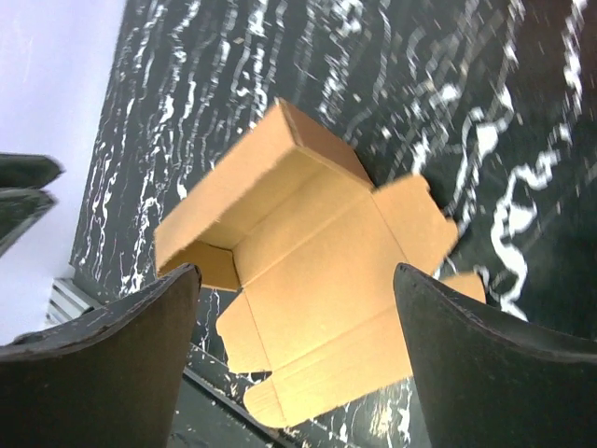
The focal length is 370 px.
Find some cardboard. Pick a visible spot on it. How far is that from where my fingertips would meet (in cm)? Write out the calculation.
Where the fingertips would meet: at (297, 275), depth ≈ 14.9 cm
Cardboard: at (289, 223), depth ≈ 35.9 cm
Forward = object depth − fingertip depth = 35.9 − 14.9 = 21.0 cm
Right of the fingertips ≈ -1.1 cm
Down from the fingertips ≈ -2.4 cm
Distance = √(forward² + right² + down²) = √(21.0² + (-1.1)² + (-2.4)²) = 21.2 cm
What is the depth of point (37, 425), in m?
0.061
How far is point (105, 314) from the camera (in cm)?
9.3
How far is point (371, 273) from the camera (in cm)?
29.8
